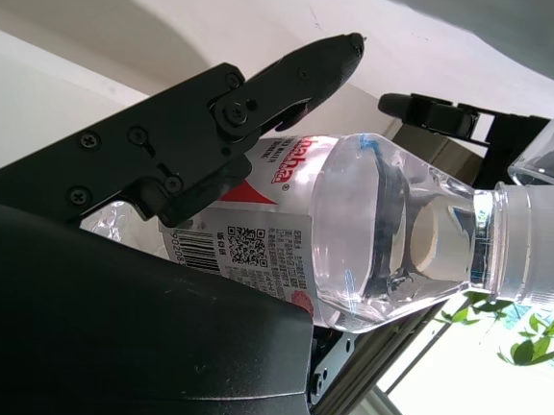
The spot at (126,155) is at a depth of 7.8 centimetres.
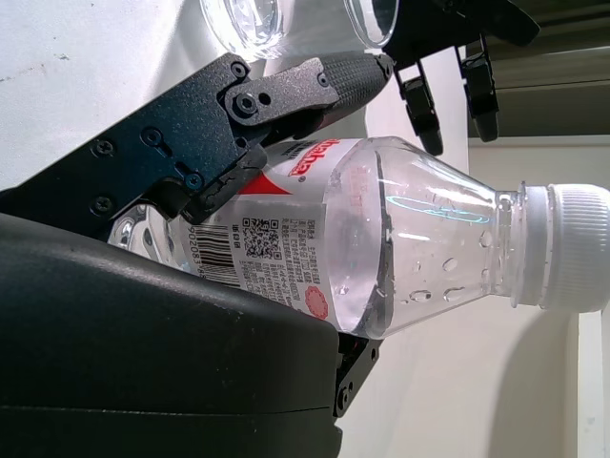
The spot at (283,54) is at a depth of 21.5 centimetres.
